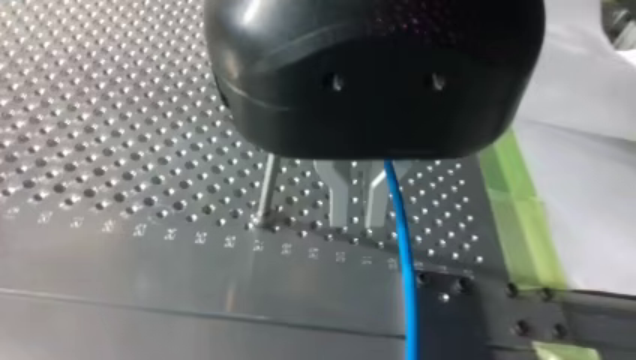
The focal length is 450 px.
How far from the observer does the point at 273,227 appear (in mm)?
333

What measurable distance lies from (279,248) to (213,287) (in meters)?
0.054

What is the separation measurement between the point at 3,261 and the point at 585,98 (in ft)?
2.018

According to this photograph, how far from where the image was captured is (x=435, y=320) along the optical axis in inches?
12.19

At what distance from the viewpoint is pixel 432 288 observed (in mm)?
324

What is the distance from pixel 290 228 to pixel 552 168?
0.916ft

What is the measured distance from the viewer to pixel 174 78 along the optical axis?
0.411 m

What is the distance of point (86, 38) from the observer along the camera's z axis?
420 mm

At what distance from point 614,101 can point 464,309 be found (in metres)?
0.424

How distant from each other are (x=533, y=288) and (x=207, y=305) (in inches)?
9.46

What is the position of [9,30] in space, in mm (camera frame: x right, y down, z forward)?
(-278, -145, 403)

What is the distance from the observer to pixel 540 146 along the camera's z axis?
0.468 meters

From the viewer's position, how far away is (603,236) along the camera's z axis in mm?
405

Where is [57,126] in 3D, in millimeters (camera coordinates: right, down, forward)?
(-204, -52, 352)

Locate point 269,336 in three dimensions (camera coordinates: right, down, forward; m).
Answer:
(-0.033, 0.088, 0.282)

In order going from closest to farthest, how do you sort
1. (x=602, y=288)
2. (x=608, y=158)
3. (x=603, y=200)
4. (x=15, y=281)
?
(x=15, y=281)
(x=602, y=288)
(x=603, y=200)
(x=608, y=158)

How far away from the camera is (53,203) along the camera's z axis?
1.007 feet

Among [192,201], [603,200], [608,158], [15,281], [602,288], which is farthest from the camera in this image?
[608,158]

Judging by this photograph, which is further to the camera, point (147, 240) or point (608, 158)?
point (608, 158)

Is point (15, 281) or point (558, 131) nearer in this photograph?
point (15, 281)

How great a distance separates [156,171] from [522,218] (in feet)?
0.998

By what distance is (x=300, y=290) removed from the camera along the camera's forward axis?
306 millimetres

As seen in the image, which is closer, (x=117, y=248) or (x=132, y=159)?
(x=117, y=248)
